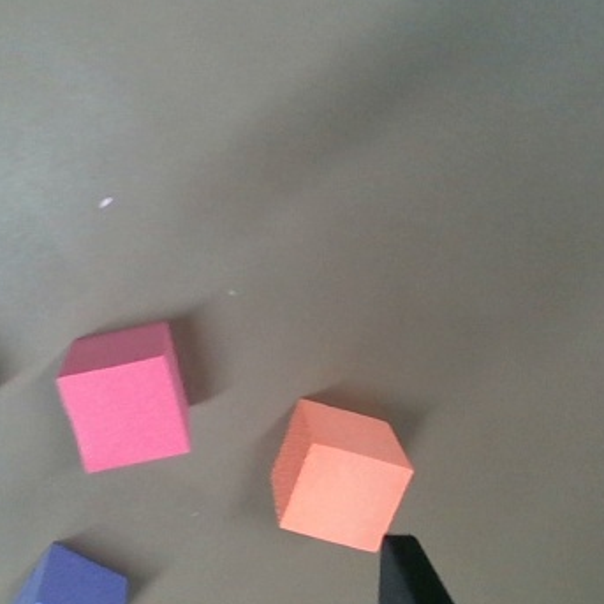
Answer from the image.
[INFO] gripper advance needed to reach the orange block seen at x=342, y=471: 223 mm
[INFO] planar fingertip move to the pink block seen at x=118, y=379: 46 mm left and 9 mm up
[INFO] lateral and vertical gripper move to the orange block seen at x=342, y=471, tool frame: 78 mm right and 48 mm down
